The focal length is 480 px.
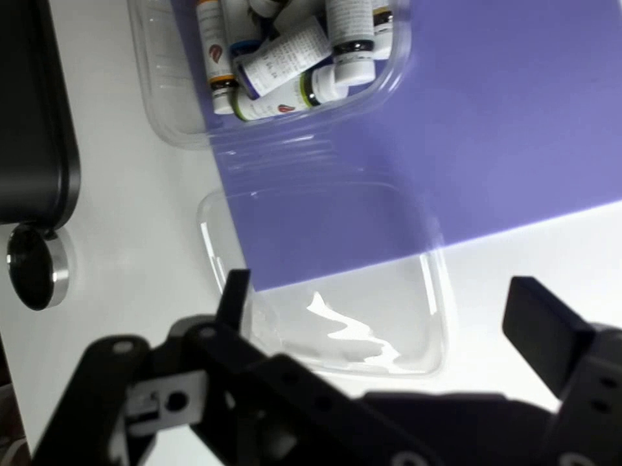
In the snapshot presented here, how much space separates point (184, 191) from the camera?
0.392 metres

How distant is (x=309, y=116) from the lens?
12.41 inches

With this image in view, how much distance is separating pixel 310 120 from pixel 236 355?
23.5 cm

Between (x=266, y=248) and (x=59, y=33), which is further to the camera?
(x=59, y=33)

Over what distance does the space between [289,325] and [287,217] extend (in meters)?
0.082

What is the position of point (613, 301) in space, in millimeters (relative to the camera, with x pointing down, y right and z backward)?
(34, 152, -246)

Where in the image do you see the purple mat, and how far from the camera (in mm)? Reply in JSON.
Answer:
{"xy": [505, 123], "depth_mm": 258}

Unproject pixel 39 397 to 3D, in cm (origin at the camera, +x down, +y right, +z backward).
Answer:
(20.5, -33.7, -57.9)

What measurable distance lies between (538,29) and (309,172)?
0.153m

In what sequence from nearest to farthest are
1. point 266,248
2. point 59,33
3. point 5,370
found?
point 266,248, point 59,33, point 5,370

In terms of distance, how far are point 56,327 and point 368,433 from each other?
554mm

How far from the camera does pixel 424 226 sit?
288mm

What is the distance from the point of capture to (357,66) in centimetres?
25.1

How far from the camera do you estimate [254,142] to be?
0.344 meters

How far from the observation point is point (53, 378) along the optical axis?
55.5 cm

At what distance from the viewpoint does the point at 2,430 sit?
2.126 meters

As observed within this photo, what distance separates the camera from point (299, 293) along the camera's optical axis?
0.344 metres

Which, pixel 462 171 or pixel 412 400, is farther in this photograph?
pixel 462 171

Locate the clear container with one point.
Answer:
(177,113)
